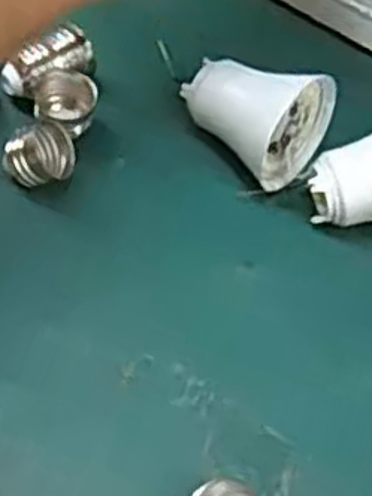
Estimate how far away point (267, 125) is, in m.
0.378
